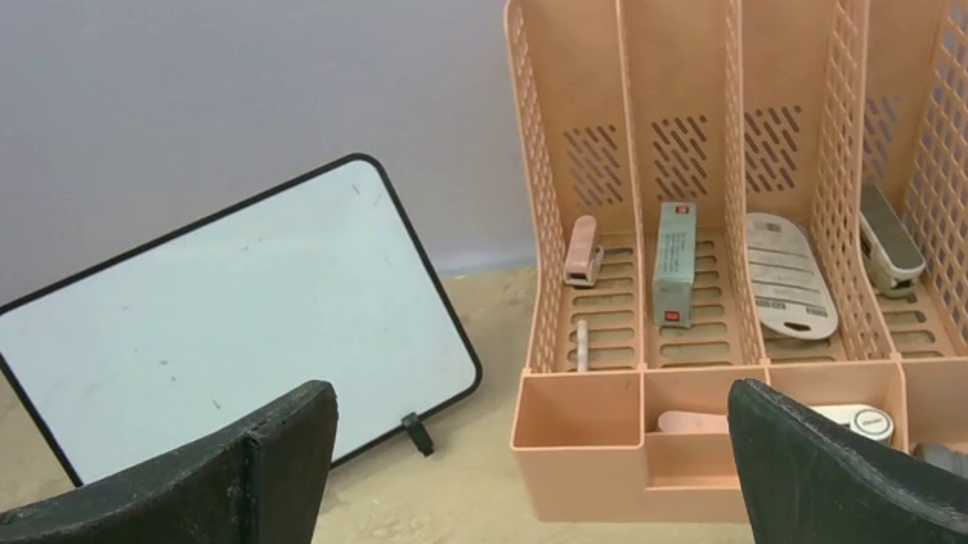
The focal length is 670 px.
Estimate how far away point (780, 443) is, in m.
0.119
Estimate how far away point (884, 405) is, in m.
0.432
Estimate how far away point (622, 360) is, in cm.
57.0
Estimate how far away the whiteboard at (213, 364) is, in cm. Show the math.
True size ≈ 29.4 cm
Edges: (47, 437), (432, 269)
Size in pixels = √((432 - 47)² + (437 - 269)²) = 420 px
Distance = focal length · true size / size in pixels = 670 · 29.4 / 420 = 46.9 cm
